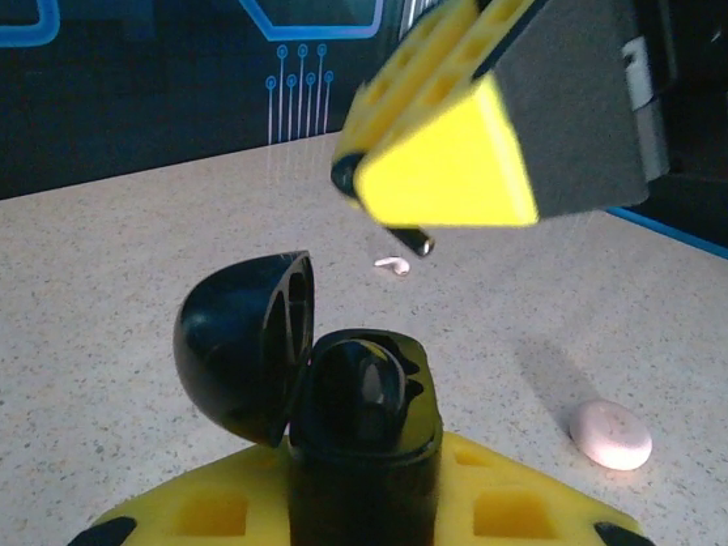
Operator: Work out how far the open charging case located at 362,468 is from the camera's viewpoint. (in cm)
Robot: 5.6
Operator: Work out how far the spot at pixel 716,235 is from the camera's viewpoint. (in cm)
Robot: 65.5
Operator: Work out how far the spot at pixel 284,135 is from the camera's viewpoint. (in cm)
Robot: 74.8
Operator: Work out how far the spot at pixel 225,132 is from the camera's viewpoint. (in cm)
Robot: 67.1
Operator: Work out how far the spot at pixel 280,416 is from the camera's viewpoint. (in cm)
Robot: 6.6
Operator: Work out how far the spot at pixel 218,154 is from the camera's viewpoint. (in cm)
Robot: 67.9
